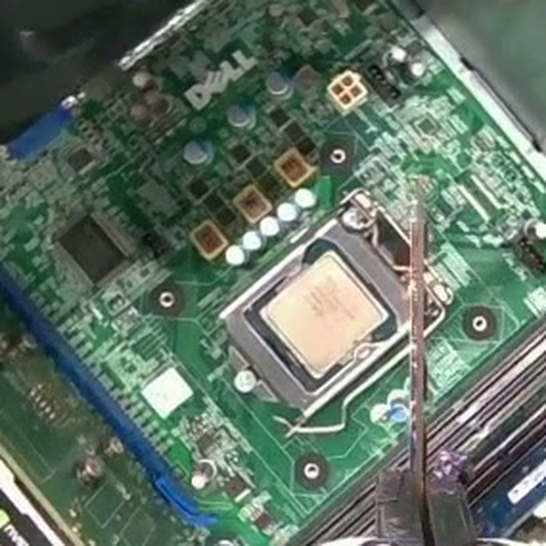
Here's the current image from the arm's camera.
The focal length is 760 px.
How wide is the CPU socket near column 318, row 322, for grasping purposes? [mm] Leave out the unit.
66
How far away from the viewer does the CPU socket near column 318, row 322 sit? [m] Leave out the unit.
0.252
